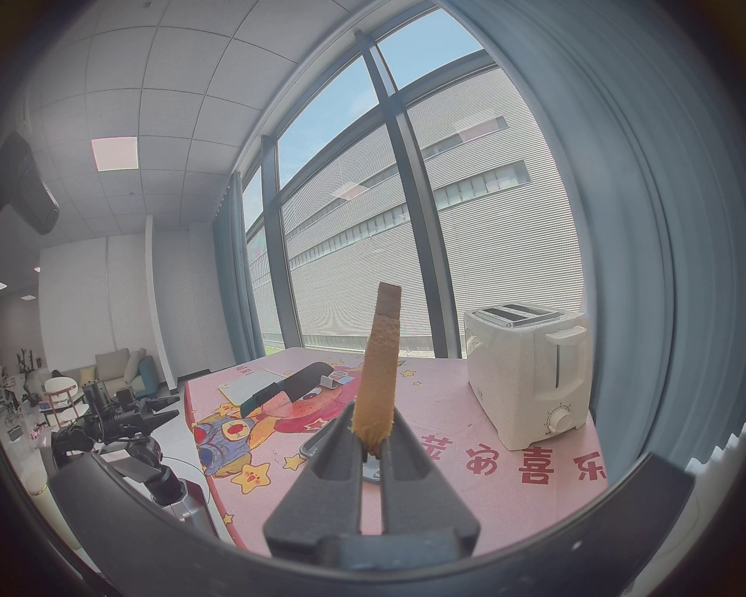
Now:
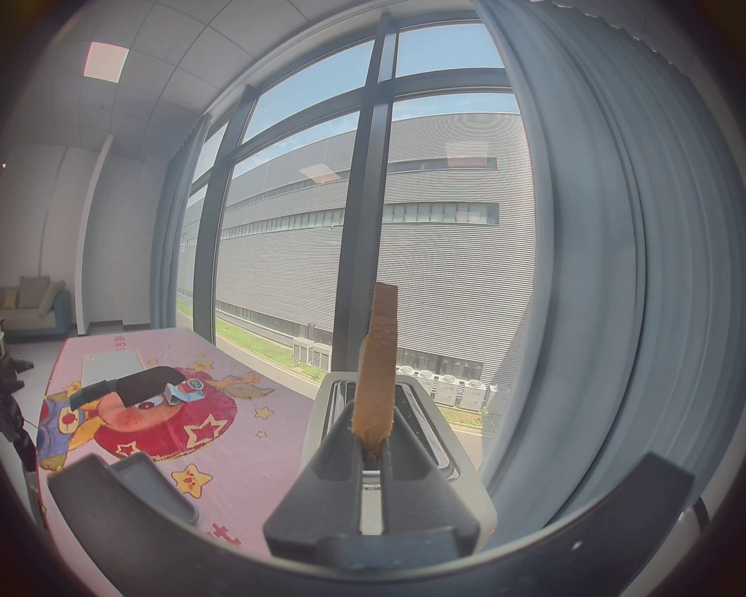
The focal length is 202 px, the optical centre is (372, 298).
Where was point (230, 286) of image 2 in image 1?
[314, 306]
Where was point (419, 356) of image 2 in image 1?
hidden
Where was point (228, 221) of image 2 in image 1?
[295, 254]
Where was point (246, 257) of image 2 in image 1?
[324, 277]
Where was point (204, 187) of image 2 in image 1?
[261, 230]
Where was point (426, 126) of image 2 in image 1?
[444, 121]
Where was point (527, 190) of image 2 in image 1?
[544, 147]
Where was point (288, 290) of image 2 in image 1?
[374, 291]
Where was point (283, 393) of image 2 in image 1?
[413, 358]
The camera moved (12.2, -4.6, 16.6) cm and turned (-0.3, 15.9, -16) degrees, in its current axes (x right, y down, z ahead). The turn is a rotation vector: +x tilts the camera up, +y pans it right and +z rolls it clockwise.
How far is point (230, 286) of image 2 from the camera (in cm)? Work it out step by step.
Same point in image 1: (314, 306)
Lens distortion: too large to triangulate
Depth ~ 124.1 cm
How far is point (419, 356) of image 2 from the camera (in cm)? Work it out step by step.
Same point in image 1: hidden, so can't triangulate
Depth ~ 66.6 cm
